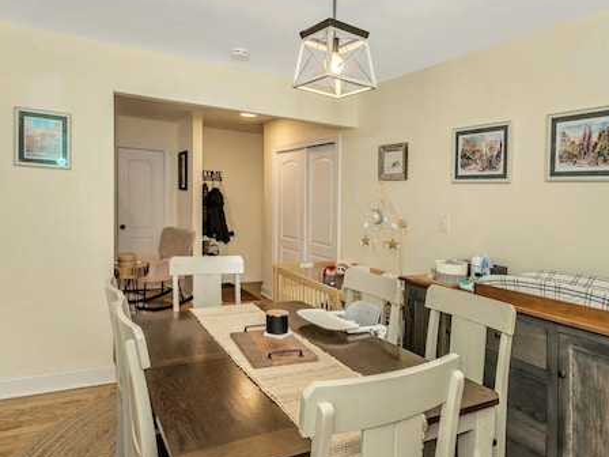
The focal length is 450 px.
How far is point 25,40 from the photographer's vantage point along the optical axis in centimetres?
282

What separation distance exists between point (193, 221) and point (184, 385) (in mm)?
4009

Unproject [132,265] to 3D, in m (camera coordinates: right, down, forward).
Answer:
(-1.46, 0.31, 3.84)

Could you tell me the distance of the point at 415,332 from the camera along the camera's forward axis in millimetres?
2863

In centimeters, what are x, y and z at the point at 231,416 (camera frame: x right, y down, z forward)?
(-20, 51, 125)

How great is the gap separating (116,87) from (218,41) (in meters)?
0.81

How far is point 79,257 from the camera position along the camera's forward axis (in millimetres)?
3092

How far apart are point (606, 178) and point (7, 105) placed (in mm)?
3501

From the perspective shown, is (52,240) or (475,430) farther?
(52,240)

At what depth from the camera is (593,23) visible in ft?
7.47

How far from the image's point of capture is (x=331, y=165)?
4.51 m

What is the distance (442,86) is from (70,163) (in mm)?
2664

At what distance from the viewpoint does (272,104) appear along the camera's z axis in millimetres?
3680

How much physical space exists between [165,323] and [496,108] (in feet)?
7.75

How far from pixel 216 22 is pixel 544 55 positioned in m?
1.93

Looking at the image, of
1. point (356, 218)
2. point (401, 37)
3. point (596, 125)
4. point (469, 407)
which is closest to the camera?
point (469, 407)

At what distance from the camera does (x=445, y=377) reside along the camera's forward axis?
1.01m

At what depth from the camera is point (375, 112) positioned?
12.7ft

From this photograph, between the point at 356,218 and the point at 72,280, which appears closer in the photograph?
the point at 72,280

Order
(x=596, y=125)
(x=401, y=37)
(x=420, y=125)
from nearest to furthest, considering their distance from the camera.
(x=596, y=125)
(x=401, y=37)
(x=420, y=125)

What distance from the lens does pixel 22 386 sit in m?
2.98

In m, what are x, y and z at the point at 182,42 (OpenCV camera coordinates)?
(-0.81, -1.25, 2.96)

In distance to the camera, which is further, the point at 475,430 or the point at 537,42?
the point at 537,42
